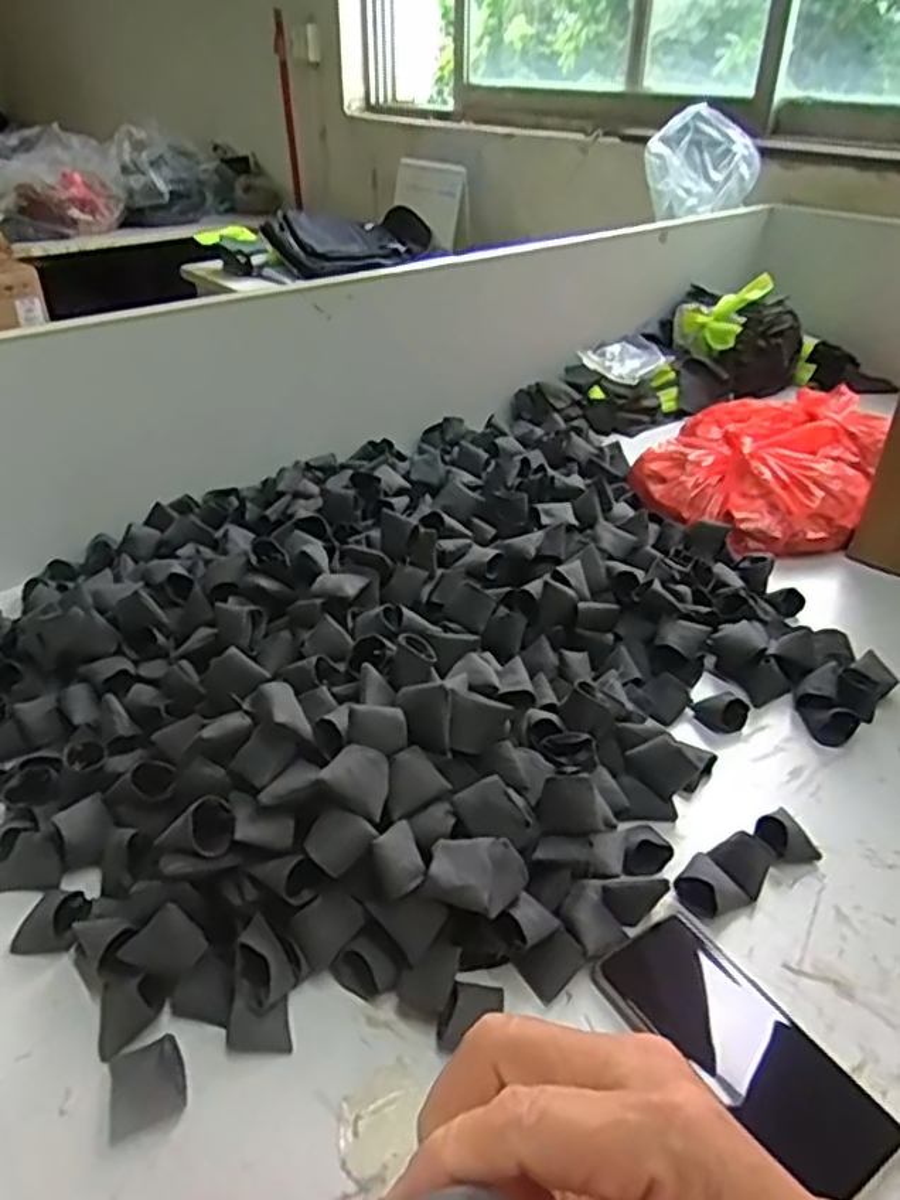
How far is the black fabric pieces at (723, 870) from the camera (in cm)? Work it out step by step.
Endpoints: (679, 902), (772, 853)
Physical size ≈ 6.9 cm
Apparent size = √((772 − 679)² + (902 − 853)²) = 105 px
Focal length ≈ 820 px
Distance from the camera = focal length × physical size ÷ apparent size = 820 × 6.9 ÷ 105 = 53.9 cm
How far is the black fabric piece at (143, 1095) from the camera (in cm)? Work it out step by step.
Endpoints: (170, 1034), (111, 1144)
Physical size ≈ 6.7 cm
Apparent size = √((170 − 111)² + (1144 − 1034)²) = 125 px
Distance from the camera = focal length × physical size ÷ apparent size = 820 × 6.7 ÷ 125 = 44.0 cm
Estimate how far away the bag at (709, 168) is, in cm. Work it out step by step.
Endpoints: (702, 102), (702, 215)
Physical size ≈ 18.2 cm
Apparent size = 215 − 102 = 113 px
Distance from the camera = focal length × physical size ÷ apparent size = 820 × 18.2 ÷ 113 = 132.1 cm
